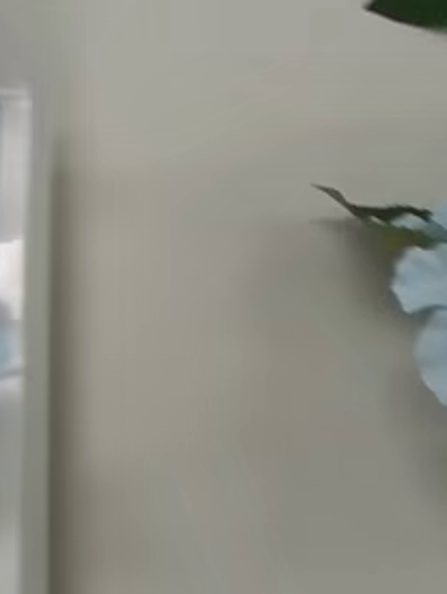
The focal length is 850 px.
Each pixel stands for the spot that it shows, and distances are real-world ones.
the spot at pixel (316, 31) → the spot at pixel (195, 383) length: 17 cm
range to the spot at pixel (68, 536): 32 cm
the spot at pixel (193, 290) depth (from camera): 35 cm
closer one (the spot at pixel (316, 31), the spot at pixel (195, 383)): the spot at pixel (195, 383)
